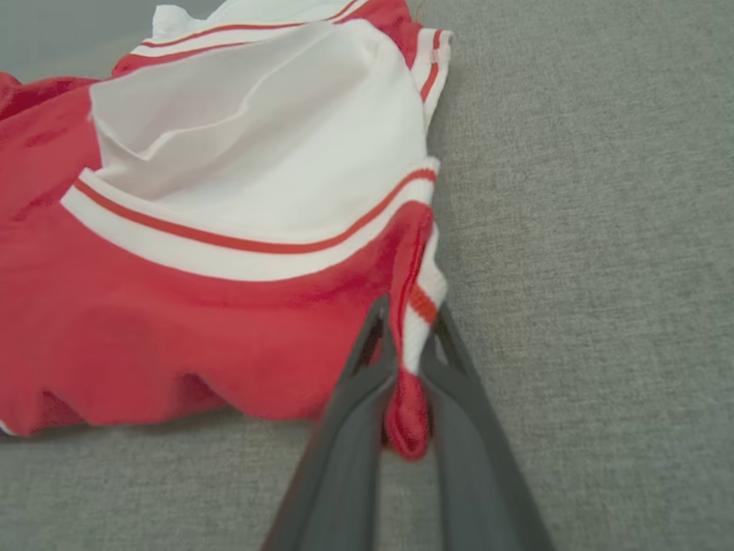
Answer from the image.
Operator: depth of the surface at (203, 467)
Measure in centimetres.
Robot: 12.8 centimetres
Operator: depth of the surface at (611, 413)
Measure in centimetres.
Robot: 10.6 centimetres
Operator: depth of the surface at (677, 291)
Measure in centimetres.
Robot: 11.5 centimetres
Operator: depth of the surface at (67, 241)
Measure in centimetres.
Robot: 16.7 centimetres
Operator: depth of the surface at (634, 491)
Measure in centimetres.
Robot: 9.7 centimetres
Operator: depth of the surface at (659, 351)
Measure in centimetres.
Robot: 10.9 centimetres
